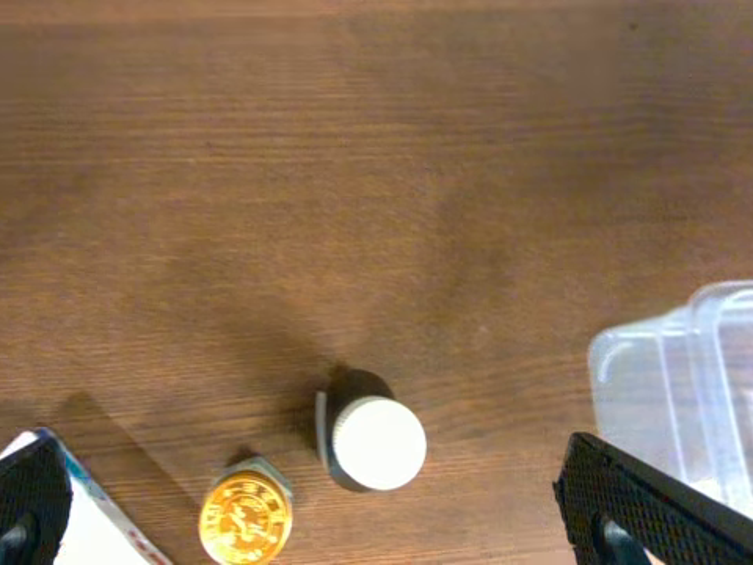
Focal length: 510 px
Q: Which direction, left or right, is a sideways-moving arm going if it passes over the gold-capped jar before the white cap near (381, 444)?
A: Right.
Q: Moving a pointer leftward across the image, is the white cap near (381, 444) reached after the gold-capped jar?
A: No.
